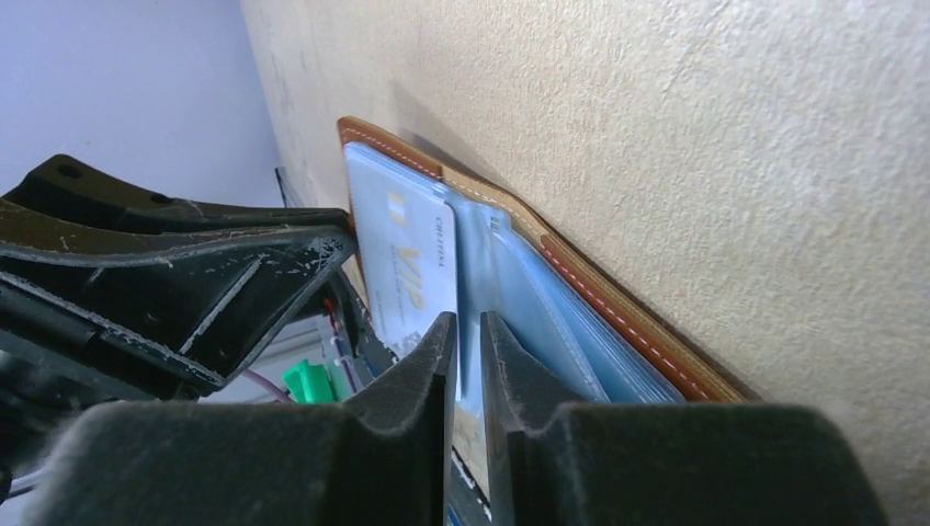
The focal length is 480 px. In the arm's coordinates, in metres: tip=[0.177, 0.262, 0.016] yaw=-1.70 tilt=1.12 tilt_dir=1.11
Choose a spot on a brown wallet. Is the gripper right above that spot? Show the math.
Brown wallet: at (705, 382)
Going straight down, the gripper lands at: (472, 318)
Gap right in the picture: about 0.072 m
Gap up in the picture: about 0.037 m (as if seen from straight overhead; perspective puts the point's pixel below the landing spot)
Picture right, in the arm's axes = (cos(yaw), sin(yaw)) = (cos(-1.70), sin(-1.70)) = (-0.129, -0.992)
Picture up, in the arm's axes = (-sin(yaw), cos(yaw)) = (0.992, -0.129)
Move = gap right * picture right + gap up * picture up = 0.072 * (-0.129, -0.992) + 0.037 * (0.992, -0.129) = (0.027, -0.076) m
New position = tip + move = (0.177, 0.262) + (0.027, -0.076) = (0.204, 0.186) m
Length of the move = sqrt(0.027^2 + (-0.076)^2) = 0.081 m
Lined up (within 0.02 m)? 0.081 >= 0.02, so no
